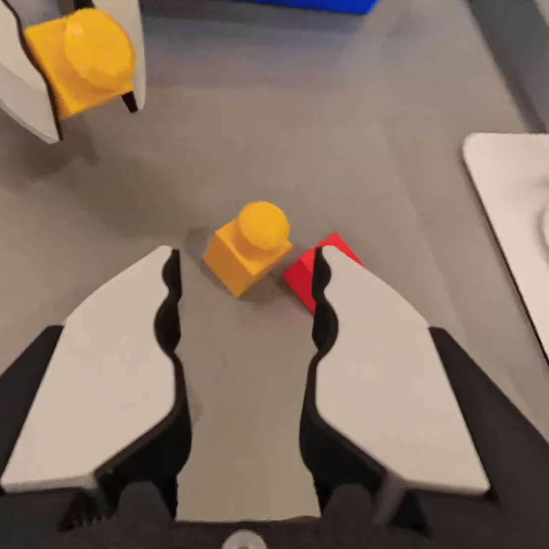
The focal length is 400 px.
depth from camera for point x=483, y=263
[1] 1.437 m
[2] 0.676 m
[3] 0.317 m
3
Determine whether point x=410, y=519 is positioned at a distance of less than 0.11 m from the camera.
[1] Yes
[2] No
1
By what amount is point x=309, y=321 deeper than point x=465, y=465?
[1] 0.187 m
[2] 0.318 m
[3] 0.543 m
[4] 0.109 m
1
